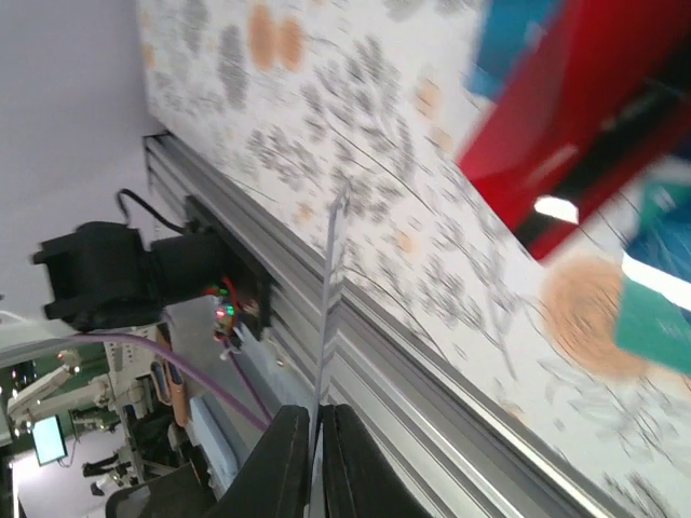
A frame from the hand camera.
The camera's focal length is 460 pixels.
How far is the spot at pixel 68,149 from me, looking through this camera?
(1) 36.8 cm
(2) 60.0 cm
(2)

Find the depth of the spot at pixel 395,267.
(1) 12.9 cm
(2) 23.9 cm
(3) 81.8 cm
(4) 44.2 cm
(2)

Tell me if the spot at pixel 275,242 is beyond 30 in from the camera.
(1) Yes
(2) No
(2)

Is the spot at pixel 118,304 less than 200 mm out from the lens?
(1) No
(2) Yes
(1)

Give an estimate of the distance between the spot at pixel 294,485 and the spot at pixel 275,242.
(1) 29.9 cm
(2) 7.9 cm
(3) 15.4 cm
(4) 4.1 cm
(1)

